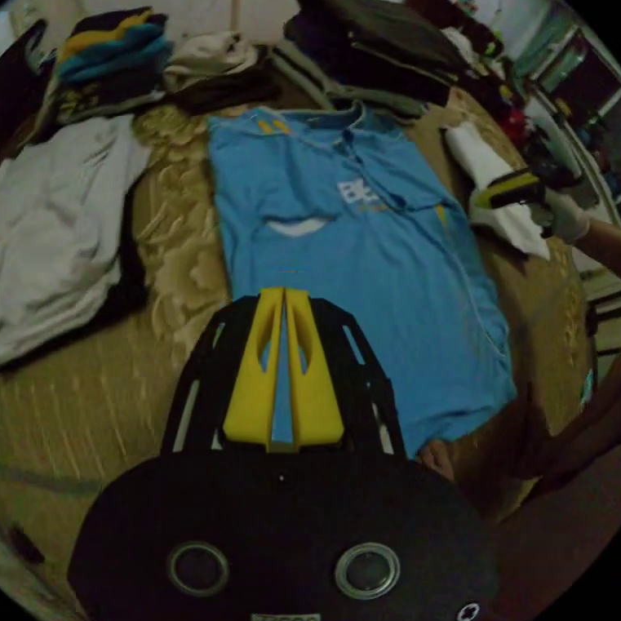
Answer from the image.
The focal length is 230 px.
### Less than 100 cm between the lens and the spot at <415, 134>?
(a) Yes
(b) No
(a)

### Quick one: depth of the spot at <238, 394>?
(a) 3.5 cm
(b) 7.1 cm
(b)

### Let me know the depth of the spot at <95, 356>.
(a) 22.1 cm
(b) 37.2 cm
(a)

